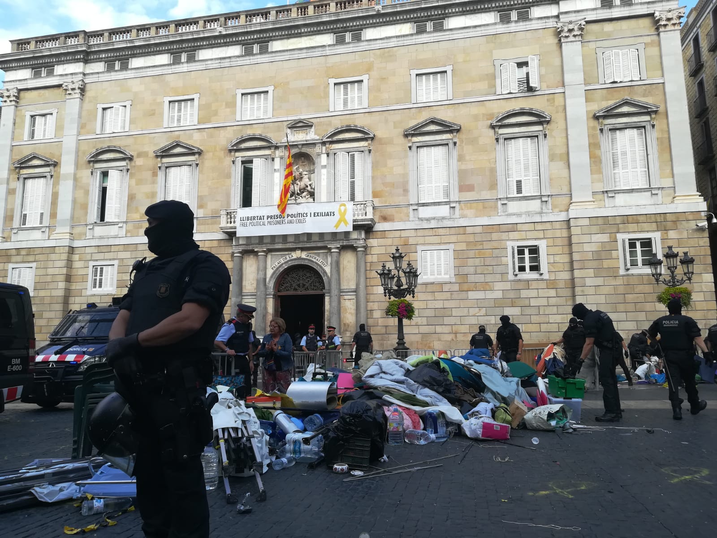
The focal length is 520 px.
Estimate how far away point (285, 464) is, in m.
5.773
